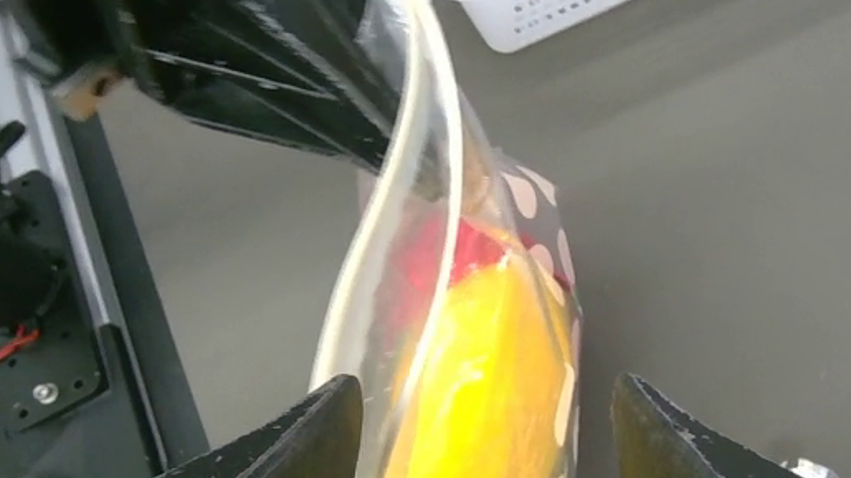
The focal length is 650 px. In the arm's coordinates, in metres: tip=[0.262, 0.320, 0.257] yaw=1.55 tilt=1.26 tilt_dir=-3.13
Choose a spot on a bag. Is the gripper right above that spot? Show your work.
Bag: at (493, 382)
Going straight down, the gripper lands at: (510, 436)
Error right in the image ≈ -0.004 m
Error up in the image ≈ 0.015 m
Image right, in the arm's axes = (cos(yaw), sin(yaw)) = (cos(1.55), sin(1.55)) = (0.021, 1.000)
Image up, in the arm's axes = (-sin(yaw), cos(yaw)) = (-1.000, 0.021)
Move = error right × image right + error up × image up = -0.004 × (0.021, 1.000) + 0.015 × (-1.000, 0.021) = (-0.015, -0.004) m
Target = tip + move = (0.262, 0.320) + (-0.015, -0.004) = (0.247, 0.316) m
Length of the move = √((-0.015)² + (-0.004)²) = 0.016 m
Lined up (within 0.02 m)? 0.016 < 0.02, so yes
